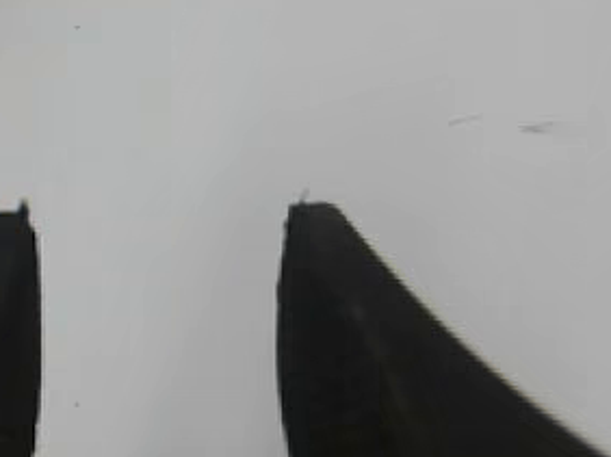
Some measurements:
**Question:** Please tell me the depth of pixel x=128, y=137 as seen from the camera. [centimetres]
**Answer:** 35.8

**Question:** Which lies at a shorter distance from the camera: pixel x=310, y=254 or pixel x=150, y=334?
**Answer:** pixel x=310, y=254

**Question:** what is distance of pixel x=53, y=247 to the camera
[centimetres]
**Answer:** 33.8

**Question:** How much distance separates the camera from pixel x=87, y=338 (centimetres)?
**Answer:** 32.7

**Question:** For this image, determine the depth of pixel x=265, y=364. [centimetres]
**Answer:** 33.1

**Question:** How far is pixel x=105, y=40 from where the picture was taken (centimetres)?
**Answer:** 37.4

